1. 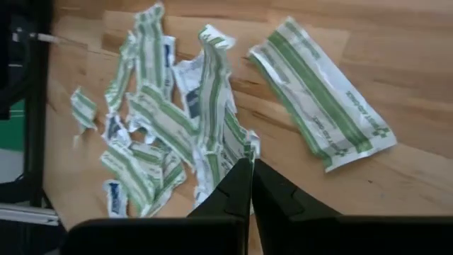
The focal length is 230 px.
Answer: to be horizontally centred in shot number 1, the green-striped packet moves left.
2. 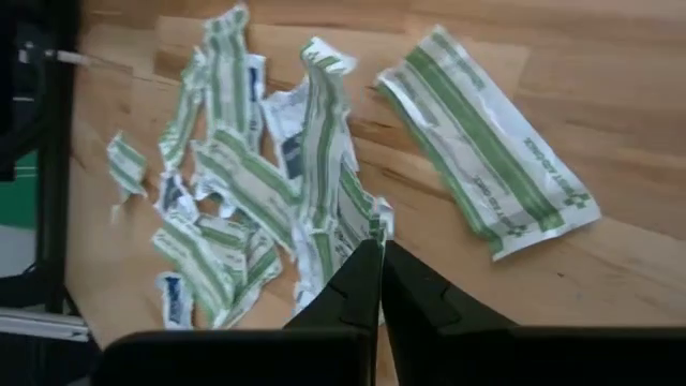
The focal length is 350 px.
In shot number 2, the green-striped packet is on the right.
